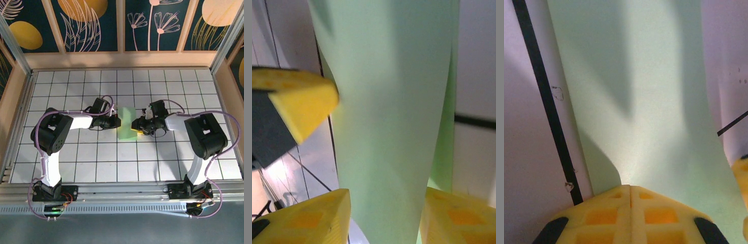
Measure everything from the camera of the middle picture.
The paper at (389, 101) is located 4.7 centimetres from the end effector's fingertips.
